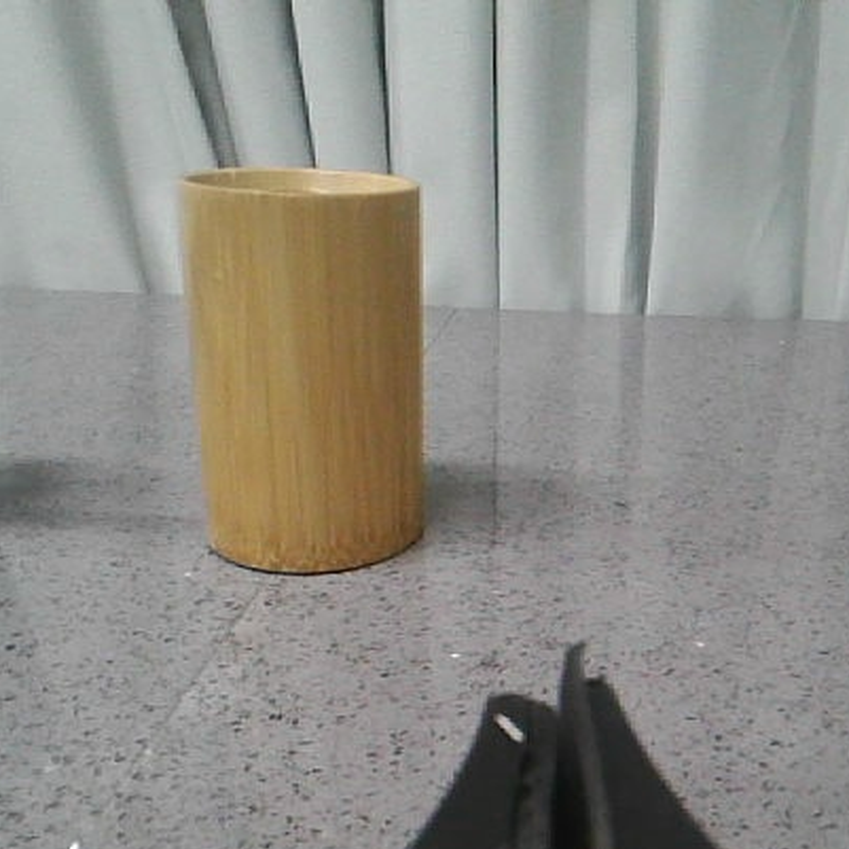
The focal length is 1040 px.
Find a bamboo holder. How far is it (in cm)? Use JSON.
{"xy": [301, 259], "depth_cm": 32.5}
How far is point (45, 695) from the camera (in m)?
0.296
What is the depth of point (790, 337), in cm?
70.3
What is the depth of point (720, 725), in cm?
28.8
